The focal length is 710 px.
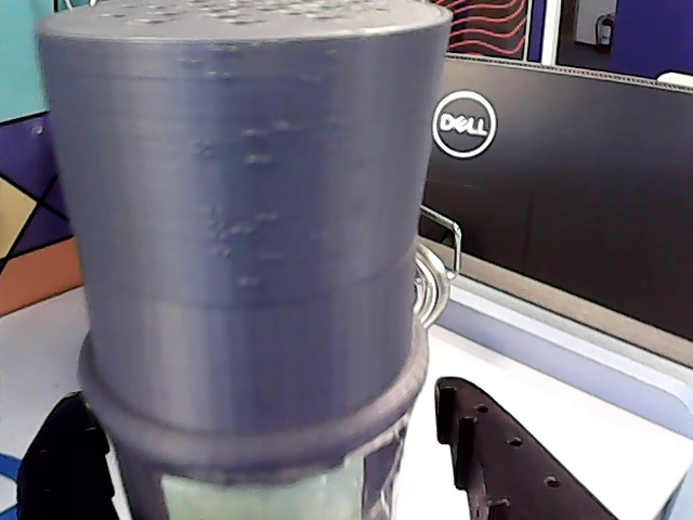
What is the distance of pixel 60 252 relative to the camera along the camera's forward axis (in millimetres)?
283

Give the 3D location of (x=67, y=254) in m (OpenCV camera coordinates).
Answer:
(-0.125, -0.001, 0.286)

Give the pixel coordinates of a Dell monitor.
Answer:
[562, 184]

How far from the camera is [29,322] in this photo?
0.884ft

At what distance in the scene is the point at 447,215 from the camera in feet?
2.03

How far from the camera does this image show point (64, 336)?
0.859ft

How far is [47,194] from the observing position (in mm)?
272

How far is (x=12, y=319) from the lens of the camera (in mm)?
272

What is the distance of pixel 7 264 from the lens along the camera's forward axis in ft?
0.87

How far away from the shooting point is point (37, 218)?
0.27 metres

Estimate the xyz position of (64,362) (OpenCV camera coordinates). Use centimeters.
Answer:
(-11.0, 3.8, 24.7)
